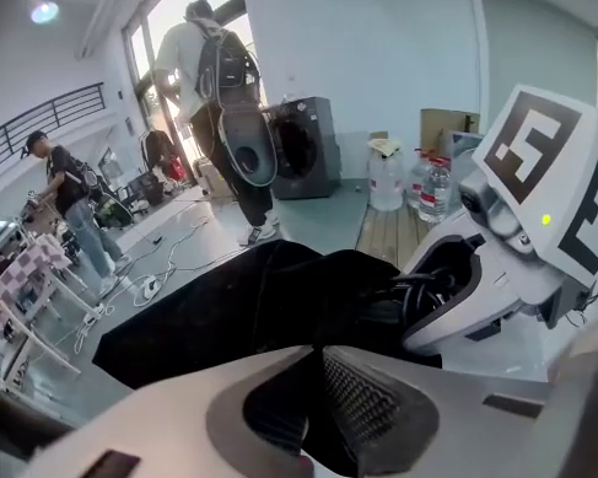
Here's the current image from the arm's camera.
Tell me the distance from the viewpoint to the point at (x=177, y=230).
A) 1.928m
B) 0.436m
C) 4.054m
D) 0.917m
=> A
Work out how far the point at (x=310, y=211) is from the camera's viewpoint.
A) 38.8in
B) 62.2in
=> B
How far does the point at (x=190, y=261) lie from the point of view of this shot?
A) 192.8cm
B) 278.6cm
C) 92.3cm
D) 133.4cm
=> D
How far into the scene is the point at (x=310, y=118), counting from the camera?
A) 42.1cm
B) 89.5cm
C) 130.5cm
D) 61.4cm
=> C
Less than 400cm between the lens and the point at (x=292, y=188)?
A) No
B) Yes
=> B
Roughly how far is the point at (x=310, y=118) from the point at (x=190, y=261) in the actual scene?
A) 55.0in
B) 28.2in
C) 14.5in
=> A
